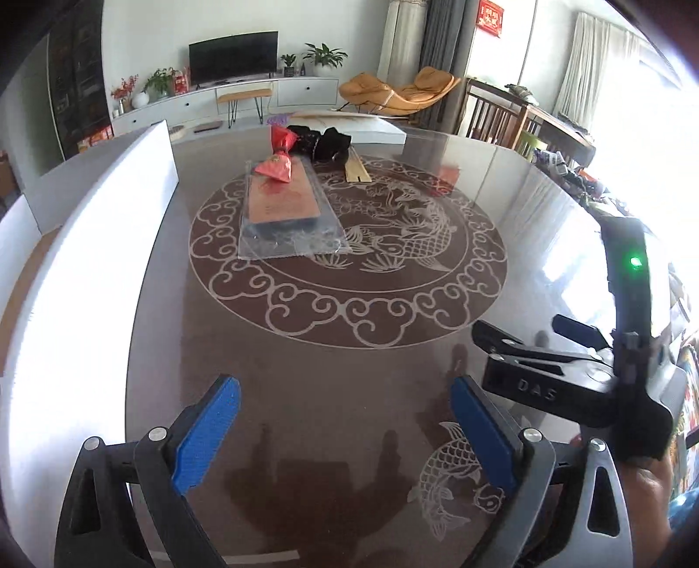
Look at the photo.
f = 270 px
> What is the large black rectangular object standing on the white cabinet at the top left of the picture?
It is a flat-screen television.
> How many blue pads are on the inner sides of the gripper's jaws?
Two
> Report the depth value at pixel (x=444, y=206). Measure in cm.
31.5 cm from the camera.
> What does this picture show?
A gripper with two jaws is held over a shiny dark brown table with a few items on it, in a bright living room.
